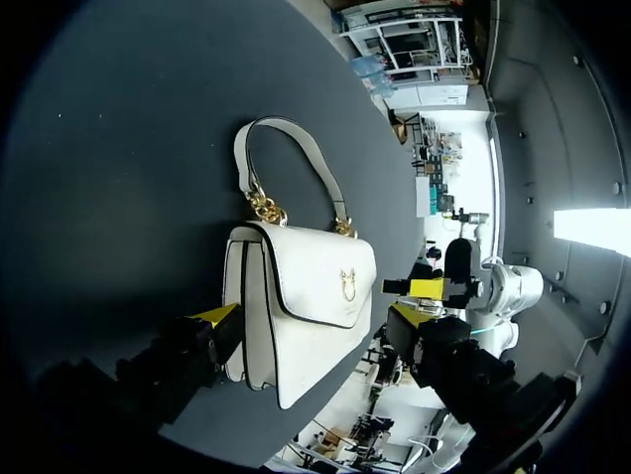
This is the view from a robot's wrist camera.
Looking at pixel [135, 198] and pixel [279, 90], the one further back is pixel [279, 90].
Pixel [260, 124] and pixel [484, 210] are 5894 mm apart.
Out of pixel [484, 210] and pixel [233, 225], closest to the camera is pixel [233, 225].
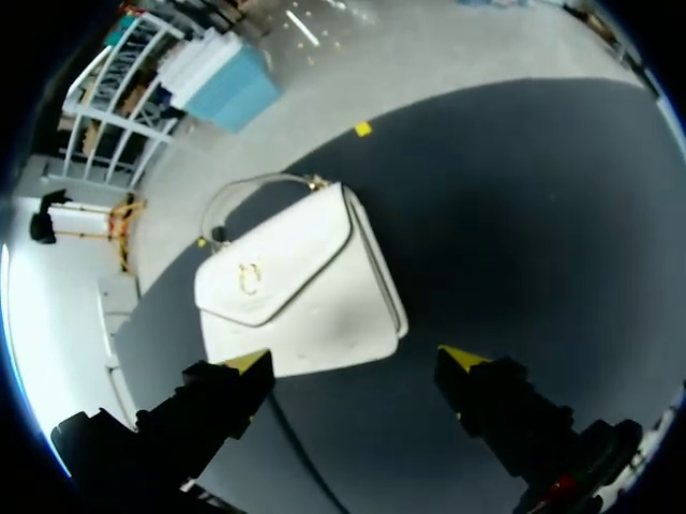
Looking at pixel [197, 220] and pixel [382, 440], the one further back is pixel [197, 220].
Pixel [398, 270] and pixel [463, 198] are 88 mm apart.
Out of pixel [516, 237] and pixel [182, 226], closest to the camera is pixel [516, 237].
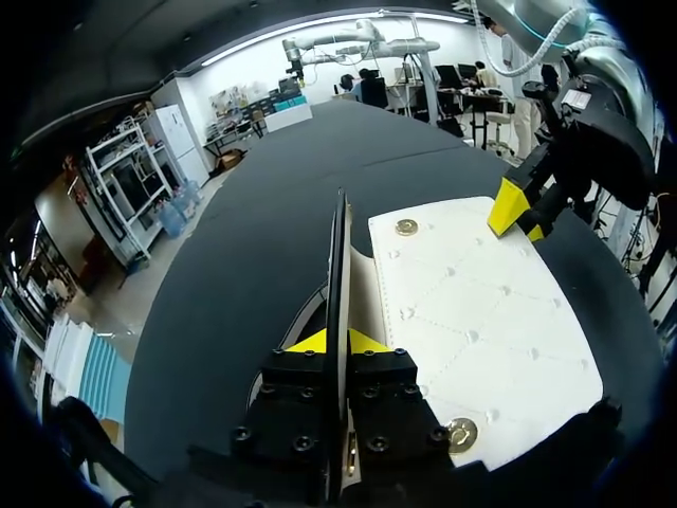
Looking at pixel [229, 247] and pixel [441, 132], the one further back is pixel [441, 132].
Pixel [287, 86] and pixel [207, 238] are 5096 mm apart.
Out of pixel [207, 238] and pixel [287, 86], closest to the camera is pixel [207, 238].
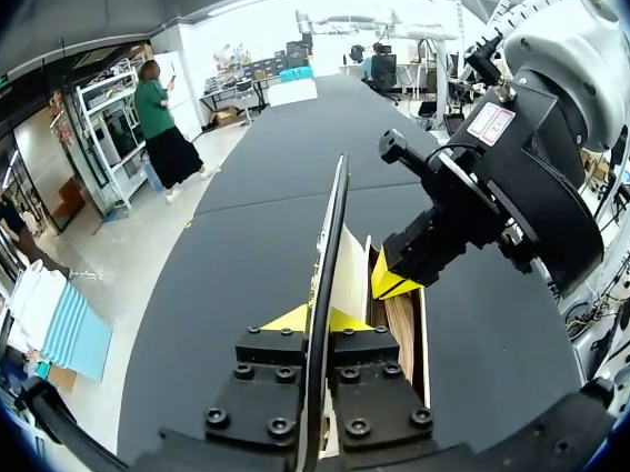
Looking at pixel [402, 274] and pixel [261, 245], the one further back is pixel [261, 245].
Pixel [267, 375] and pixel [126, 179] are 3984 mm apart.
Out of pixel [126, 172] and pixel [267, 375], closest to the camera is pixel [267, 375].
